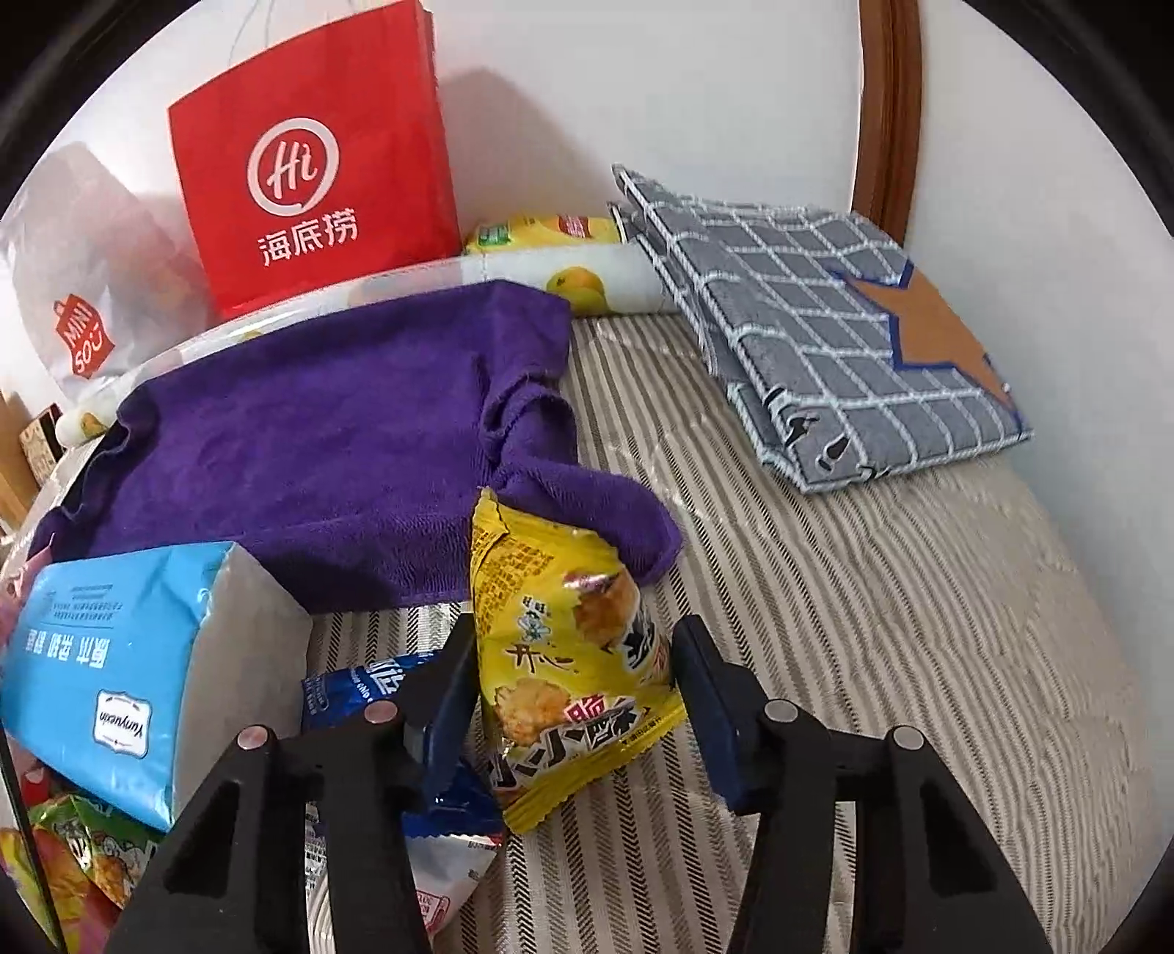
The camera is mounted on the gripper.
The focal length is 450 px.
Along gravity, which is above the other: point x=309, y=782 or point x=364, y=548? point x=309, y=782
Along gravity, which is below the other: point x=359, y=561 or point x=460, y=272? point x=359, y=561
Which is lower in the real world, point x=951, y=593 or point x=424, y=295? point x=951, y=593
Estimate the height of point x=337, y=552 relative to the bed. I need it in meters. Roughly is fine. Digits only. 0.03
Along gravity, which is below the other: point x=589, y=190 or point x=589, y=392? point x=589, y=392
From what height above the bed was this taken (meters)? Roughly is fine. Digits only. 0.14
